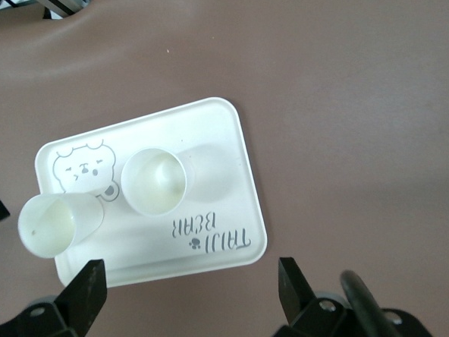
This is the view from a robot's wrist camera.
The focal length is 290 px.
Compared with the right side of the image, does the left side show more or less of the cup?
More.

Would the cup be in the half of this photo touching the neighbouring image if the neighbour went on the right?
No.

